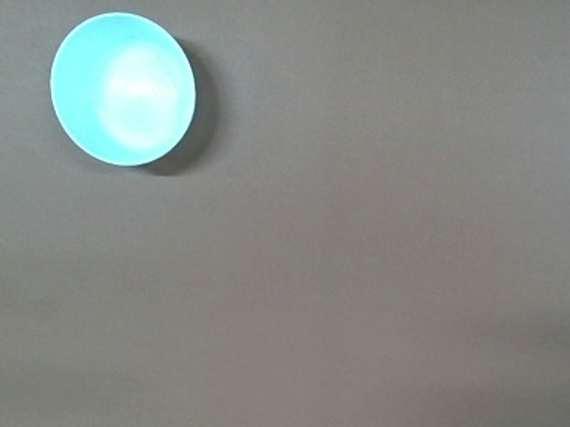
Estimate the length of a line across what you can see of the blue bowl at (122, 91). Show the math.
Real size ≈ 12.3 cm
Edges: (72, 140), (174, 37)
Size in the image = √((174 - 72)² + (140 - 37)²) = 145 px
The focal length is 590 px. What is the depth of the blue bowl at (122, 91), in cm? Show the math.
Distance from the camera = focal length · real size / size in the image = 590 · 12.3 / 145 = 50.0 cm
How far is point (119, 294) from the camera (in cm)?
55.8
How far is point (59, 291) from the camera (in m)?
0.559
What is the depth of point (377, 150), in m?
0.524
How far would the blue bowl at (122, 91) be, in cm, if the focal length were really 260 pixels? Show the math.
Distance from the camera = focal length · real size / size in the image = 260 · 12.3 / 145 = 22.1 cm
